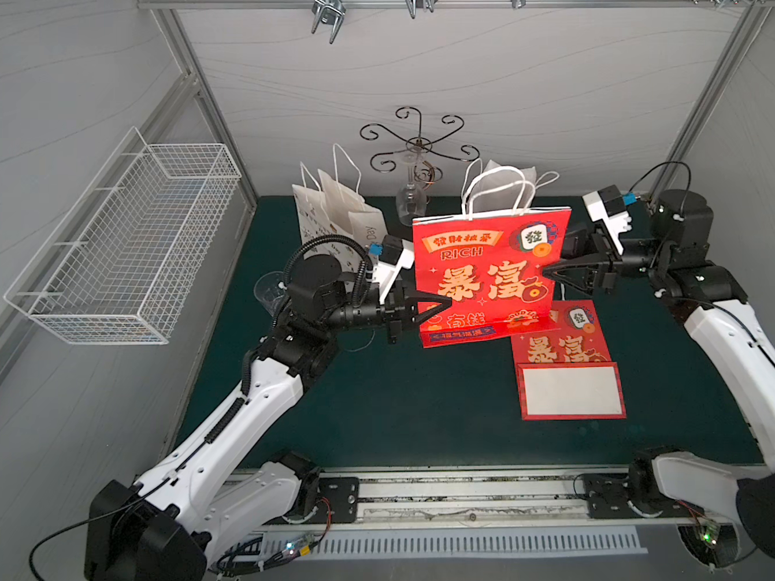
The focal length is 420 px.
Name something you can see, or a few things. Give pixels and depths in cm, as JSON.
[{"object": "black metal cup tree", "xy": [419, 149], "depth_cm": 88.9}, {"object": "slotted cable duct", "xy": [381, 543], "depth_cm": 71.3}, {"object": "aluminium base rail", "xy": [573, 499], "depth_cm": 76.1}]
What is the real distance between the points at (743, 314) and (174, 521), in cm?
63.8
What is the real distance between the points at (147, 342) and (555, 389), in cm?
72.8
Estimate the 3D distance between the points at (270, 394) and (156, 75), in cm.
72.8
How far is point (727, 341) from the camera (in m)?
0.48
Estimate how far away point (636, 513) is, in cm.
73.5
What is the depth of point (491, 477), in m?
0.78
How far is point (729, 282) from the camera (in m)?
0.53
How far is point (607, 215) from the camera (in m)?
0.56
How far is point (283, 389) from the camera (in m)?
0.51
